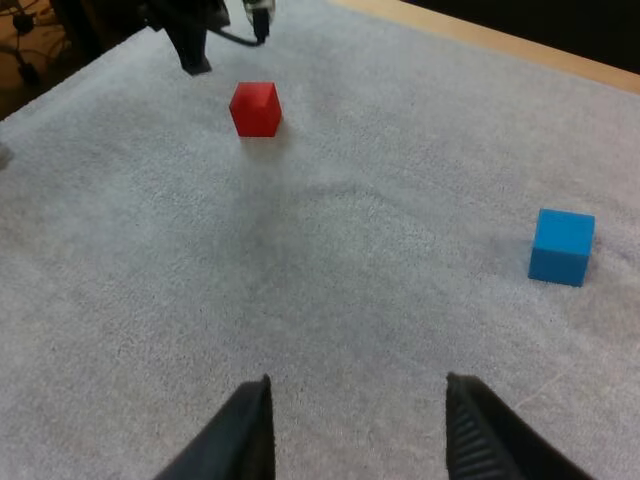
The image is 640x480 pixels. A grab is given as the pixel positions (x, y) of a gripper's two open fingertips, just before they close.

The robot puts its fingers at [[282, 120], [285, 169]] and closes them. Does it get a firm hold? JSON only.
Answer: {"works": false, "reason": "finger_hits_object"}

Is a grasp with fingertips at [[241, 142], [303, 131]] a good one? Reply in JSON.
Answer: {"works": false, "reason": "slips"}

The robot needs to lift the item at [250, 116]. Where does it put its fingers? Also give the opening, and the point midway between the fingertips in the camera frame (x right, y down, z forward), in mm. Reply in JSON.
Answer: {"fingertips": [[228, 123], [287, 114]], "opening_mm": 63, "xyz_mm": [-72, -136, 632]}

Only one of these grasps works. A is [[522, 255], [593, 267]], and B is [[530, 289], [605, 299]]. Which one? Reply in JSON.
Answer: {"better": "A", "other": "slips"}

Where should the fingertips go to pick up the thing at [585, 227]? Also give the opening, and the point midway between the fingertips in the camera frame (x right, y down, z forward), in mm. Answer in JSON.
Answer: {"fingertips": [[517, 249], [601, 263]], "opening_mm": 61, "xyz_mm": [179, 5, 474]}

